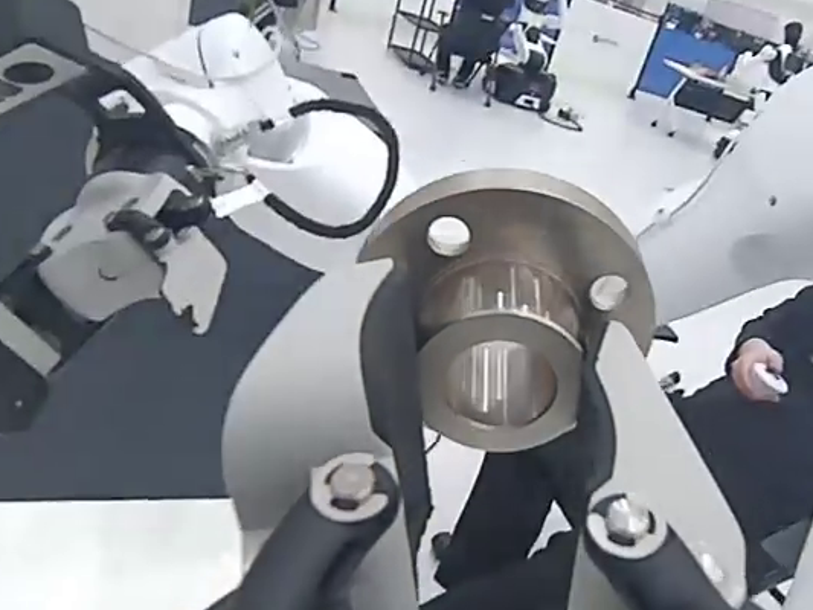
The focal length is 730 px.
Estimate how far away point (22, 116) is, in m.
0.963
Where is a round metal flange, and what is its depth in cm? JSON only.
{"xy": [488, 235], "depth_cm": 13.4}
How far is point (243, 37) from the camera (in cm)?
43.3
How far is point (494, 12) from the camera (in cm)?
558.4
